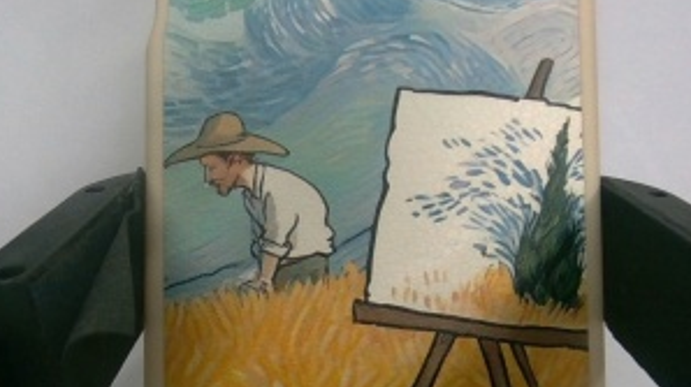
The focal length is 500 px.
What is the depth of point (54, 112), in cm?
14.3
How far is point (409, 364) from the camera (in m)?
0.08
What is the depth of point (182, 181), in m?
0.08
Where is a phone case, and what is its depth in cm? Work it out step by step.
Position in the image: (376, 355)
Edge pixels: (156, 234), (597, 234)
Span in the image = 597 - 156 = 441 px
Physical span: about 7.3 cm
Distance from the camera = focal length * physical span / span in the image = 500 * 7.3 / 441 = 8.3 cm
